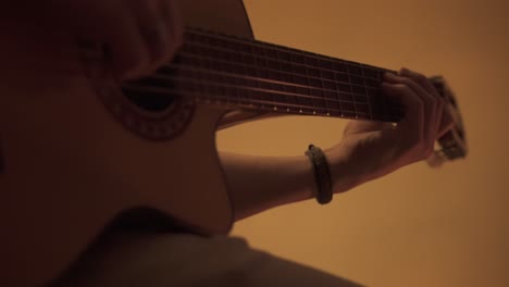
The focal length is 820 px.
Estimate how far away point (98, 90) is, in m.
0.70
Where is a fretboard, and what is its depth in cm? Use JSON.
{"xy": [271, 78], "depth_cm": 85.7}
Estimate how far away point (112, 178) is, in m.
0.70
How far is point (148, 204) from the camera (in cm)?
70.9
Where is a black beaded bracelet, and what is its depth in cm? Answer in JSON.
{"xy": [321, 174], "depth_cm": 102.0}
